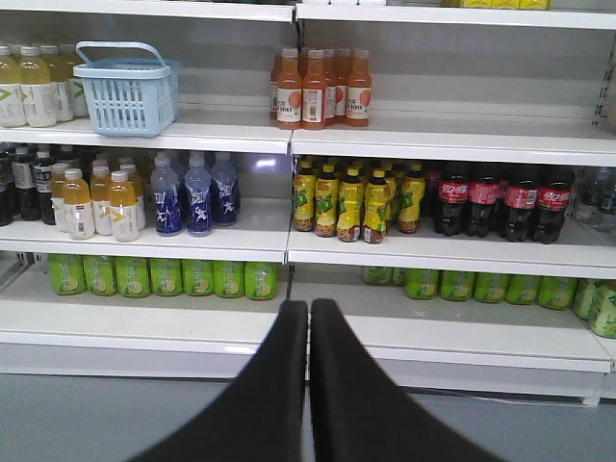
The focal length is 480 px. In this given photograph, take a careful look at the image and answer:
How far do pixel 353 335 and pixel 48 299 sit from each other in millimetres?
1594

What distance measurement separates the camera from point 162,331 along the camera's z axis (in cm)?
134.3

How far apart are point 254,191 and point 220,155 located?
25.9 cm

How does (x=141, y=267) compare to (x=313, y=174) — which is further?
(x=141, y=267)

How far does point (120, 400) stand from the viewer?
130.0cm

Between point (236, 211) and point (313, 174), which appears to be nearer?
point (313, 174)

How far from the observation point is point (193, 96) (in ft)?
4.801

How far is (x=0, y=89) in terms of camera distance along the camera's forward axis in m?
1.121

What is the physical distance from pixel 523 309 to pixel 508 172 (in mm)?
448

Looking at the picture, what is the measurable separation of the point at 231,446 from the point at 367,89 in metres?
1.287

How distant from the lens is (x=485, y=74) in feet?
4.602

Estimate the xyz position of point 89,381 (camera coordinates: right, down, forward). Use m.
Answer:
(-0.618, 0.468, 1.365)

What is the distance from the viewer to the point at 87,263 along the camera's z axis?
4.708ft

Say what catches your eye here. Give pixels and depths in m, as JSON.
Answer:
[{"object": "basket", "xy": [126, 91], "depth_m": 1.074}, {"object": "coke", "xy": [490, 197], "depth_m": 1.319}]

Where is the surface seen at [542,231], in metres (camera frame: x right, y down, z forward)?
(0.648, 0.041, 1.334)

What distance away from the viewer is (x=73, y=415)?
1249 mm

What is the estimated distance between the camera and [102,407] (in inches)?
50.26

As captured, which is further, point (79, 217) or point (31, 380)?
point (31, 380)
